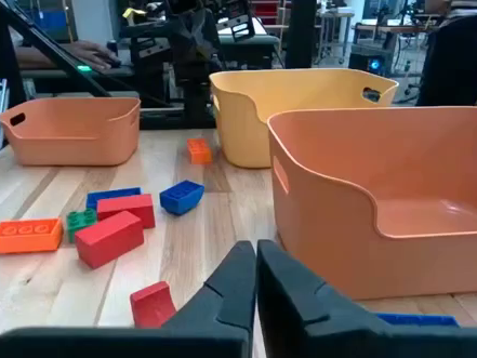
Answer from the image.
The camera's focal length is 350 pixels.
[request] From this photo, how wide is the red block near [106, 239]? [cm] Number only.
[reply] 3.9
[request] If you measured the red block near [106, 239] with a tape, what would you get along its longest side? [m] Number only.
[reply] 0.066
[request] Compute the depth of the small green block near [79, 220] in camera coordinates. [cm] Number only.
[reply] 37.6
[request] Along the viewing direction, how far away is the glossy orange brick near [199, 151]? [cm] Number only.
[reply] 55.7
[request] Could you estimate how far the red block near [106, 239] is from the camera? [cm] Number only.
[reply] 33.4
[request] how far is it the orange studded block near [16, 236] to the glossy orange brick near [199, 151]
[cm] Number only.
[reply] 29.4
